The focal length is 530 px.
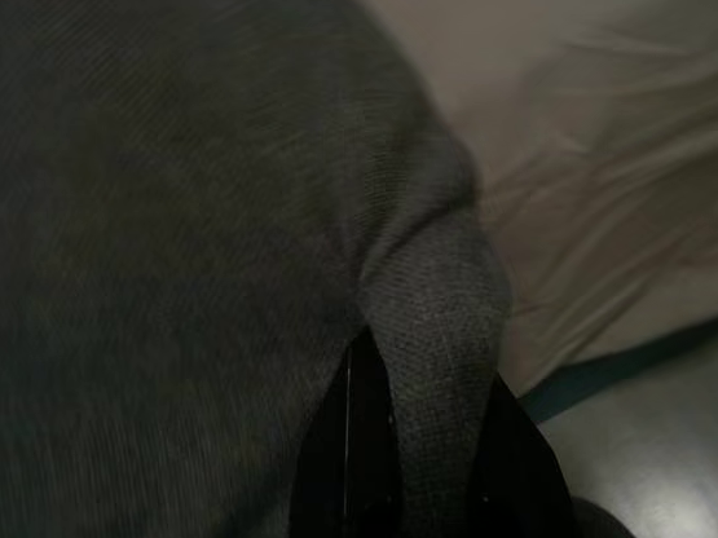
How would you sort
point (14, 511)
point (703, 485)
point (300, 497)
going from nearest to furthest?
1. point (300, 497)
2. point (14, 511)
3. point (703, 485)

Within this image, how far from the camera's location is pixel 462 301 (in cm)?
8.3

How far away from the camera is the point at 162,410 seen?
9.9 centimetres

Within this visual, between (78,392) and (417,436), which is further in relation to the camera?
(78,392)

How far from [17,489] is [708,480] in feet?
1.986

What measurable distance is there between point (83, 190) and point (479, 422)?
90 millimetres

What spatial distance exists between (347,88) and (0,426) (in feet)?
0.314

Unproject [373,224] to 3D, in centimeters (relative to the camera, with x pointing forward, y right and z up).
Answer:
(9.9, 0.3, 0.8)

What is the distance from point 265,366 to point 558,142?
19.4 cm

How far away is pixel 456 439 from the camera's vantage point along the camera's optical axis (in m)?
0.075

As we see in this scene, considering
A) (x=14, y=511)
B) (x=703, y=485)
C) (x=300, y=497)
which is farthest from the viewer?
(x=703, y=485)

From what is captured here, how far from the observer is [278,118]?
4.44 inches

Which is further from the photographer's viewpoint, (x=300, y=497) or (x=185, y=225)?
(x=185, y=225)

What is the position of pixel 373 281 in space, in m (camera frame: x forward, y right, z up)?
(0.090, 0.002, -0.002)

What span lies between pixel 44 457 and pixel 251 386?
0.039 meters

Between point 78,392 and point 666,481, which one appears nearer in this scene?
point 78,392

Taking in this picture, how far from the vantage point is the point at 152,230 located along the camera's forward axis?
107mm

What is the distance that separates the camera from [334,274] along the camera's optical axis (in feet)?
0.334

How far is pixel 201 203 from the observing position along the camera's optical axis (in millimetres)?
108

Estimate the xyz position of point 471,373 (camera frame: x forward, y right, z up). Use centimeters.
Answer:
(7.8, 1.7, -1.5)

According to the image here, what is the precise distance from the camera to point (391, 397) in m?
0.079

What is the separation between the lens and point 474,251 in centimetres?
9.3
